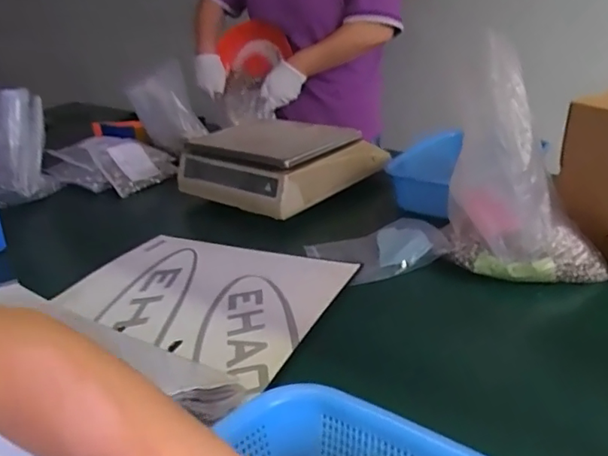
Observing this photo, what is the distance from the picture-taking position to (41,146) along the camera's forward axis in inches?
36.74

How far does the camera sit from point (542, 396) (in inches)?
23.30

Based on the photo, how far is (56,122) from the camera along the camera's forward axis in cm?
129.2

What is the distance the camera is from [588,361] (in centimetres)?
59.7

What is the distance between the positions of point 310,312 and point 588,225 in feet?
1.216

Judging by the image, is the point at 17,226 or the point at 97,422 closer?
the point at 97,422

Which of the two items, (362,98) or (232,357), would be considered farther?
(362,98)

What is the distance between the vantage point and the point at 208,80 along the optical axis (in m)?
1.076

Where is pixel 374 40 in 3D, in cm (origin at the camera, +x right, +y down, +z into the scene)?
(14.4, -38.5, 108.2)

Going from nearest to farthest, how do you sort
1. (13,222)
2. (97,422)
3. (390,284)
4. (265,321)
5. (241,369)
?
(97,422) → (241,369) → (265,321) → (390,284) → (13,222)

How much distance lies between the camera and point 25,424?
260 mm

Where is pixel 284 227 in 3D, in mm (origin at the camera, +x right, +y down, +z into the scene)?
(-30, -1, 825)

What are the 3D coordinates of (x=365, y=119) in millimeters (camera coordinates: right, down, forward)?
(148, -262, 1273)

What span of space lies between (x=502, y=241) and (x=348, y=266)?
19.1cm

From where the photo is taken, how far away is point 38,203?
3.003 ft

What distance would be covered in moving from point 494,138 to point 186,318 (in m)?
0.411

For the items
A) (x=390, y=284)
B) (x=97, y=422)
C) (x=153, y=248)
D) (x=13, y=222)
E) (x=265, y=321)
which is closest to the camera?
(x=97, y=422)

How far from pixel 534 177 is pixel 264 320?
346mm

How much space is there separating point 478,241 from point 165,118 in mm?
711

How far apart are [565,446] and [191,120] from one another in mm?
856

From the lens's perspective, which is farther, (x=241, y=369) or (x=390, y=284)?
(x=390, y=284)

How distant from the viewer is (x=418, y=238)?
0.703 m

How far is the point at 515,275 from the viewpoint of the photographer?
0.623 m
